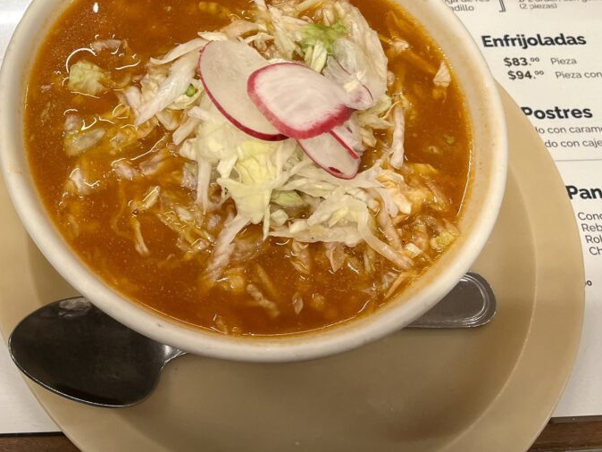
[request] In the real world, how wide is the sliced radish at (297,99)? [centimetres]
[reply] 2.5 cm
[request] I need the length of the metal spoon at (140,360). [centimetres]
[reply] 17.4 cm
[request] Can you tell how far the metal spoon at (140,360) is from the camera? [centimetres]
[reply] 41.5 cm
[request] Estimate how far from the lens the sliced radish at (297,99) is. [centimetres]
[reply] 40.8 cm
